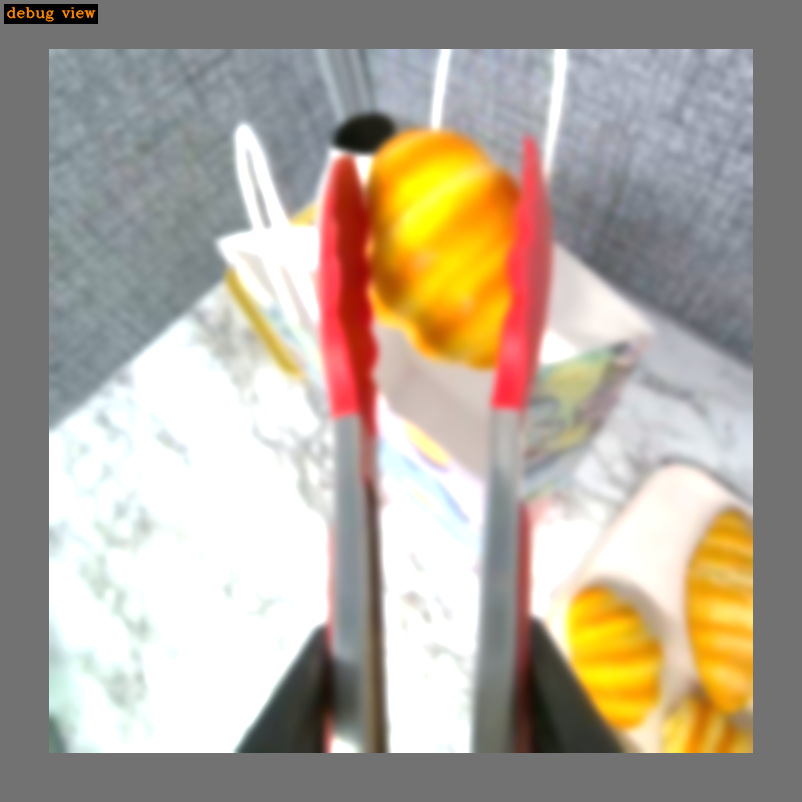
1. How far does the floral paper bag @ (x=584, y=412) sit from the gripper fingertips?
The gap from the gripper tips to the floral paper bag @ (x=584, y=412) is around 16.9 centimetres.
